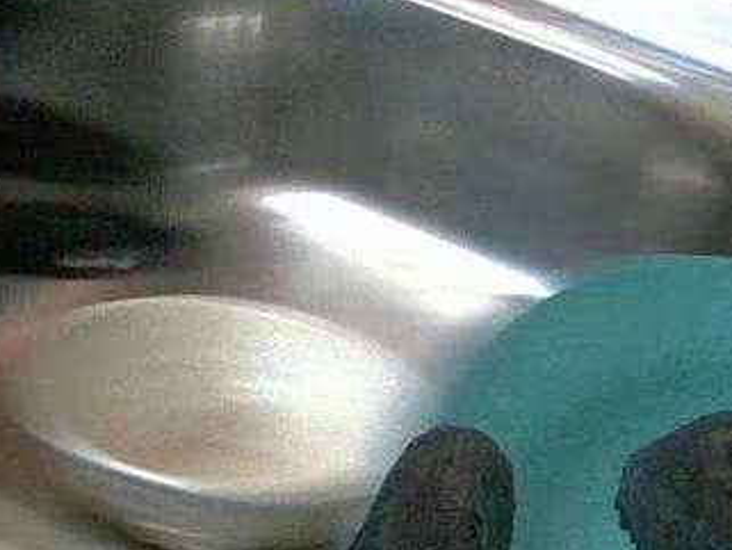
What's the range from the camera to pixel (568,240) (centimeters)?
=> 50.5 centimeters, roughly.
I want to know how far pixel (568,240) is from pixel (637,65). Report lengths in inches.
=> Somewhere around 3.9 inches.
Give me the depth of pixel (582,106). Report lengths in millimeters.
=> I'd say 476 millimeters.
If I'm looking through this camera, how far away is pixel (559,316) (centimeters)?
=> The camera is 22.5 centimeters from pixel (559,316).
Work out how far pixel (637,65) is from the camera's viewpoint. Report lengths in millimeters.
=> That's 465 millimeters.
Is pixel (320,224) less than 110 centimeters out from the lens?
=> Yes.
